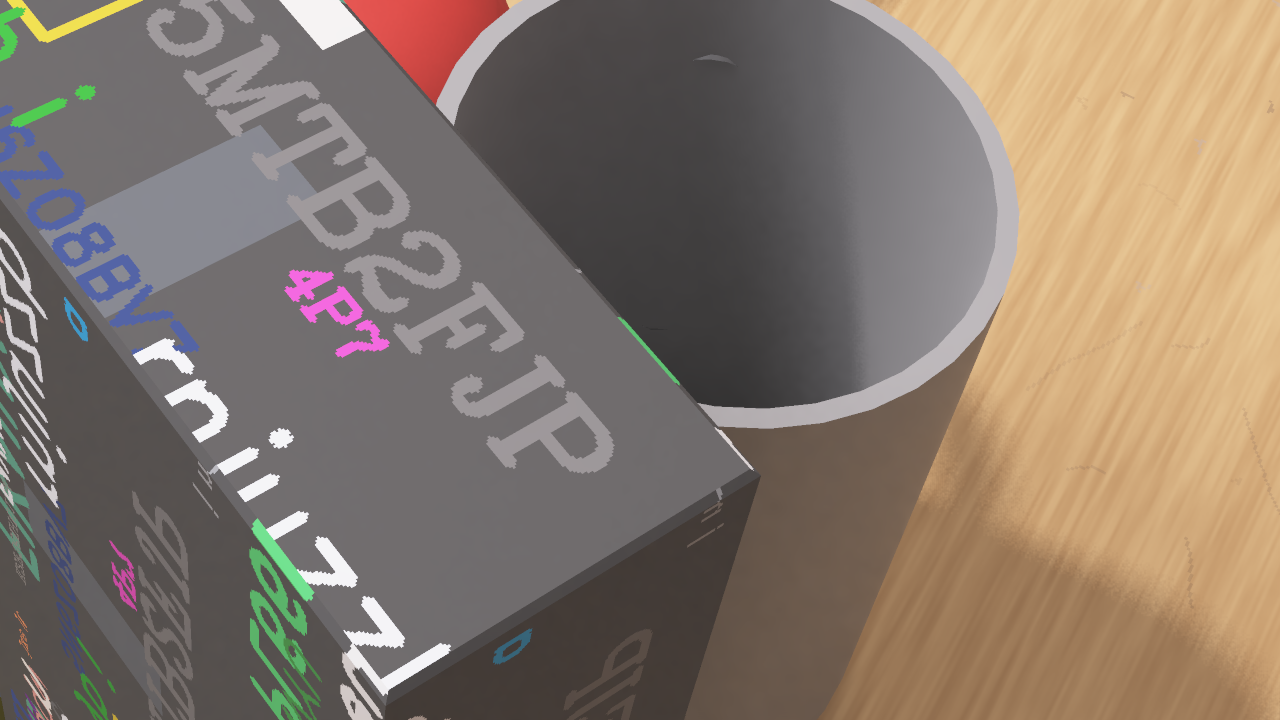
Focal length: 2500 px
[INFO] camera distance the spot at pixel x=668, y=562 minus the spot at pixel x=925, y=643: -8 in.
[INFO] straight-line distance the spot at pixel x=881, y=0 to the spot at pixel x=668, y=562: 12 in.
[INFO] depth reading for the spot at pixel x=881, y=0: 20 in.
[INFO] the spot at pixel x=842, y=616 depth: 15 in.
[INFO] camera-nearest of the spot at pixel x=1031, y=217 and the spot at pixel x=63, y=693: The spot at pixel x=63, y=693.
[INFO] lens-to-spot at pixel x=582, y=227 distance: 16 in.
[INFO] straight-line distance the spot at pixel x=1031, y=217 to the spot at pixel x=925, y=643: 4 in.
